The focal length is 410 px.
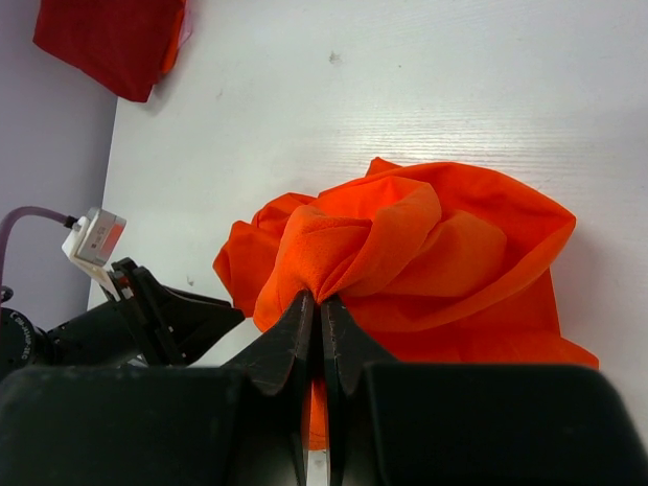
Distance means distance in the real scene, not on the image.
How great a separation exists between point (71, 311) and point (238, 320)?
519 millimetres

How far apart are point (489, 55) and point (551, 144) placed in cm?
10.3

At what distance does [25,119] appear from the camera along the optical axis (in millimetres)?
662

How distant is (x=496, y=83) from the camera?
370 millimetres

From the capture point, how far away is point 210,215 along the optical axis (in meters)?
0.574

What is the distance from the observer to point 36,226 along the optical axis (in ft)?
2.282

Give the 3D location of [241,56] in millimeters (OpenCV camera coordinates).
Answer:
(-113, -257, 563)

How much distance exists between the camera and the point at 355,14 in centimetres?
46.3

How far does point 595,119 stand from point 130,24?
0.598 m

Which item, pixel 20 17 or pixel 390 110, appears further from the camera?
pixel 20 17

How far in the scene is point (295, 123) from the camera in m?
0.499

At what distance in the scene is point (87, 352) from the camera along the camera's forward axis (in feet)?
1.076

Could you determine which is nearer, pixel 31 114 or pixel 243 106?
pixel 243 106

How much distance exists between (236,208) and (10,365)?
32.0 centimetres

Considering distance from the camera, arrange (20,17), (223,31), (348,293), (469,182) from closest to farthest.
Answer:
(348,293), (469,182), (223,31), (20,17)

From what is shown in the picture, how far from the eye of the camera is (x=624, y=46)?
318mm

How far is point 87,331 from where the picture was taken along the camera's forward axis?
13.16 inches

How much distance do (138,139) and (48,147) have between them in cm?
15.8

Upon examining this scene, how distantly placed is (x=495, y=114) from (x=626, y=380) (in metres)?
0.235

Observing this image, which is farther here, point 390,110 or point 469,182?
point 390,110

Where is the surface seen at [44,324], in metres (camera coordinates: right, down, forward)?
(-0.505, 0.147, 0.727)

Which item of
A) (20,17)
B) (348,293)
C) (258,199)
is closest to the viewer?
(348,293)

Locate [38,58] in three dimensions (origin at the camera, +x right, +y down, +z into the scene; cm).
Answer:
(-47.3, -30.6, 66.4)
